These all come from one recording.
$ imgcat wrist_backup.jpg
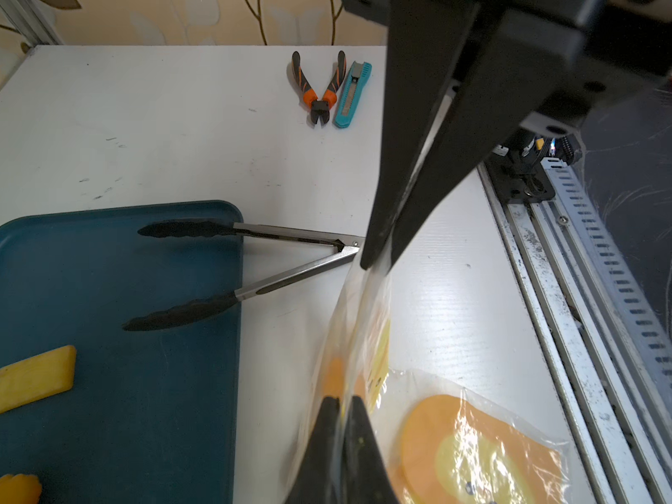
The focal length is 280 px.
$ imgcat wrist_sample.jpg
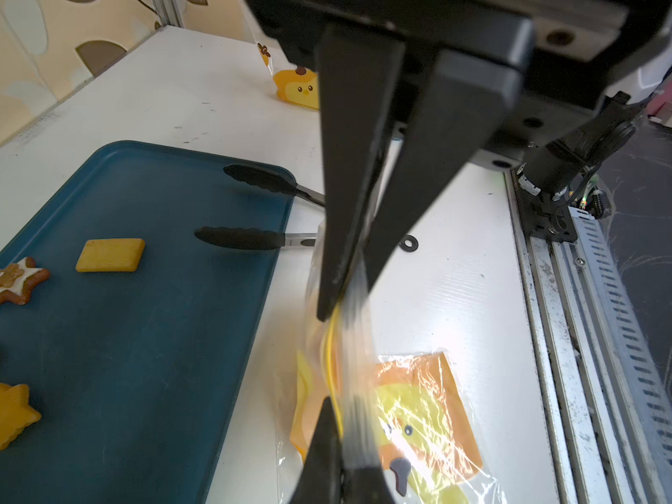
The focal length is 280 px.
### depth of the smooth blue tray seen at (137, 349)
Estimated at 10.2 inches.

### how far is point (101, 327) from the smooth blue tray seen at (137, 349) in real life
About 1.7 inches, straight-line.

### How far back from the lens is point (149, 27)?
Depth: 23.8 inches.

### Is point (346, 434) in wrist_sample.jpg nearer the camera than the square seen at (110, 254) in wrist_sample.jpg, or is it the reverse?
Point (346, 434) in wrist_sample.jpg is nearer the lens.

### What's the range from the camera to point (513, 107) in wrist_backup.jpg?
Roughly 3.0 inches.

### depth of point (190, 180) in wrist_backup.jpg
It's roughly 14.0 inches from the lens.

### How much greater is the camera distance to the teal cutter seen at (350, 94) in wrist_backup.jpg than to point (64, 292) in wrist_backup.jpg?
Approximately 5.5 inches.

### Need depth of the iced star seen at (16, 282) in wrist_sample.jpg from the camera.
The iced star seen at (16, 282) in wrist_sample.jpg sits about 10.7 inches away.

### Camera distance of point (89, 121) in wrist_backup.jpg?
About 15.9 inches.

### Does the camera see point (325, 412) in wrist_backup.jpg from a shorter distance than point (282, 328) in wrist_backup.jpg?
yes

